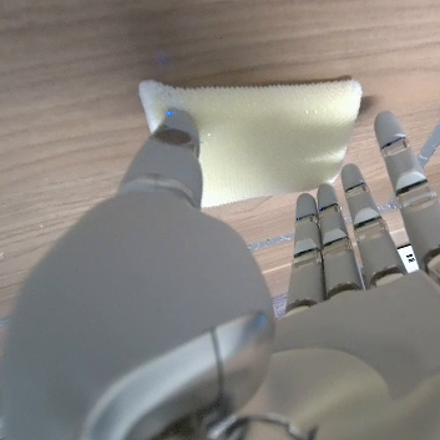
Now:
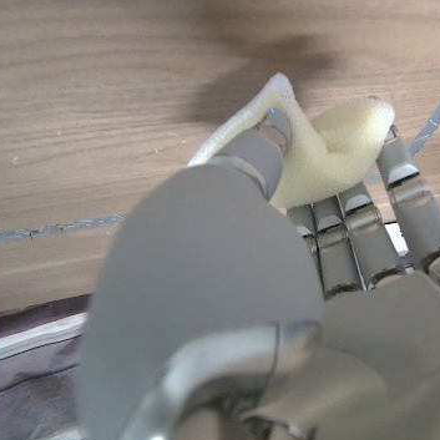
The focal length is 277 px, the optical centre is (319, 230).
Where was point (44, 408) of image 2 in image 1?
out of view
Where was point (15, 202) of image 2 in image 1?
[8, 290]
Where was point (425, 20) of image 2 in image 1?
[397, 72]
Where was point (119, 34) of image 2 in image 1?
[85, 134]
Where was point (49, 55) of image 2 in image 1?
[18, 163]
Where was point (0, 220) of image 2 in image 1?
out of view
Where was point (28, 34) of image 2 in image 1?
out of view
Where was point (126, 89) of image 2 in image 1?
[102, 178]
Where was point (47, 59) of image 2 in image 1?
[18, 166]
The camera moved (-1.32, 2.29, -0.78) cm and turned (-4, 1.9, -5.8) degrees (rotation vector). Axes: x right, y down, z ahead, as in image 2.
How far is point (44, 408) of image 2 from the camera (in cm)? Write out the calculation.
Same point in image 1: out of view, so can't triangulate
Estimated depth: about 44.9 cm
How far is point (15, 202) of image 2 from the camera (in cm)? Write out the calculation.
Same point in image 1: (8, 290)
Lens distortion: small, but non-square pixels can throw off triangulation
Estimated depth: about 21.5 cm
